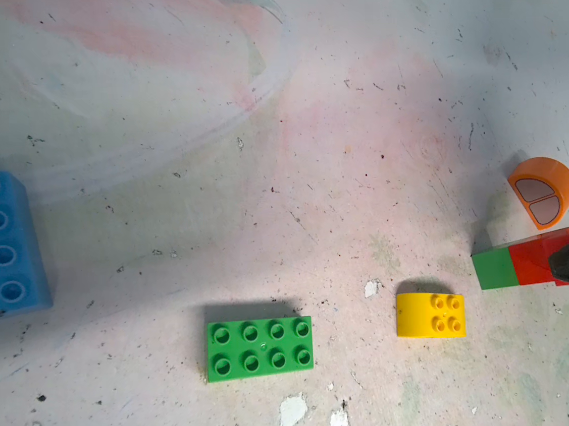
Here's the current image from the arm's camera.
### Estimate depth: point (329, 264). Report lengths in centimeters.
Approx. 24.5 centimeters

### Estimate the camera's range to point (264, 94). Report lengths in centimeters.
Approx. 26.5 centimeters

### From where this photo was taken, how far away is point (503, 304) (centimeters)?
Approx. 28.4 centimeters

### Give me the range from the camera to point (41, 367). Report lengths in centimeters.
Approx. 18.8 centimeters

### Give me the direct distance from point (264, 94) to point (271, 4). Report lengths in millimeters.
Approx. 73 millimeters

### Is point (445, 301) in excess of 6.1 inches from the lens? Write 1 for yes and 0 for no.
1

